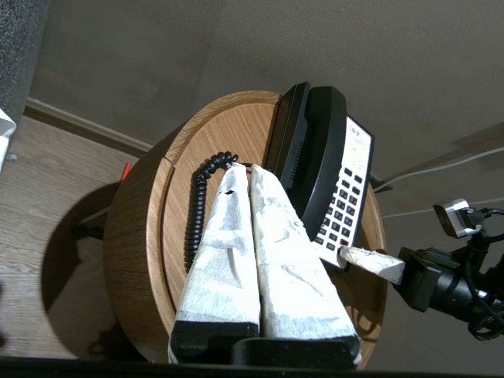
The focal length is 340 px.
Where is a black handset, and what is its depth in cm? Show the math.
Position in the image: (306, 145)
Endpoints: (268, 150), (340, 167)
Span in pixels = √((340 - 268)² + (167 - 150)²) = 74 px
Actual span ≈ 8.9 cm
Depth = focal length × actual span / span in pixels = 340 × 8.9 / 74 = 40.9 cm
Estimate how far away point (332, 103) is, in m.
0.41
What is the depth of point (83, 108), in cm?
78.9
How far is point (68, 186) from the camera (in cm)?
86.5
